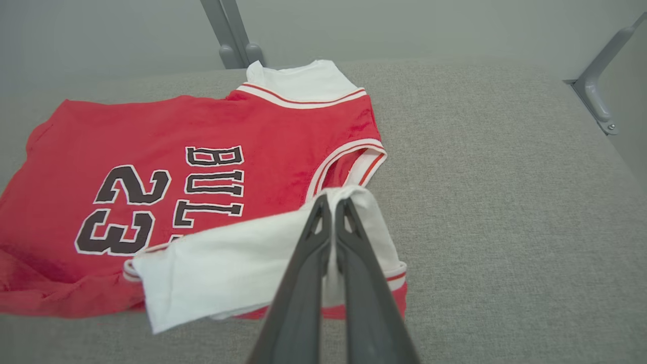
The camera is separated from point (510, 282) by 19 cm.
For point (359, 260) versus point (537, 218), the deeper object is point (537, 218).
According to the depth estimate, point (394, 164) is 25 cm from the camera.
